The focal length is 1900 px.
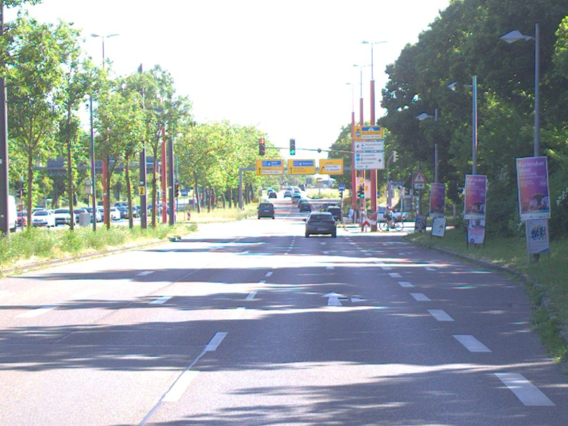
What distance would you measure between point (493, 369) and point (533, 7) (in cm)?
3145

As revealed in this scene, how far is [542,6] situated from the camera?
167 feet

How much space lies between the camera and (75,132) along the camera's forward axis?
65.1 metres

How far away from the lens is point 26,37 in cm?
4360

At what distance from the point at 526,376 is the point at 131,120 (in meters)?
58.0

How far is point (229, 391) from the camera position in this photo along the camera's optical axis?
16.0 metres

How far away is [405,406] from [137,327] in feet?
31.9

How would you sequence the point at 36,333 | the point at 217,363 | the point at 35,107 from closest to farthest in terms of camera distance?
1. the point at 217,363
2. the point at 36,333
3. the point at 35,107

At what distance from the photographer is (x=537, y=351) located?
20.9 metres

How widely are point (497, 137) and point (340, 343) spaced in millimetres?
54215

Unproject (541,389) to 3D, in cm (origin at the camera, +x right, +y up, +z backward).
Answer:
(223, -151, -1645)

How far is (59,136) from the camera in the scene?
184ft

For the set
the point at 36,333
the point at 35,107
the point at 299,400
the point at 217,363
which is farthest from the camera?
the point at 35,107

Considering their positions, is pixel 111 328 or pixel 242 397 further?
pixel 111 328

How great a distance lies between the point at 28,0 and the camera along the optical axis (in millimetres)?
43998

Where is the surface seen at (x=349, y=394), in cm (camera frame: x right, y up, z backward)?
(54, -150, -1580)

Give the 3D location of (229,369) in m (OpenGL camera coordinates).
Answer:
(-0.52, -1.49, -18.18)

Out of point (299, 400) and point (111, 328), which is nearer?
point (299, 400)

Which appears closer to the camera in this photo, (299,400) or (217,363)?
(299,400)

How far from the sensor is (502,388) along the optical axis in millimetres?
16506

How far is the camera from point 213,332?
23.4 m

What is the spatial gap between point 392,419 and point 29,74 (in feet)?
109

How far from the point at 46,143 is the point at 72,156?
1165 millimetres
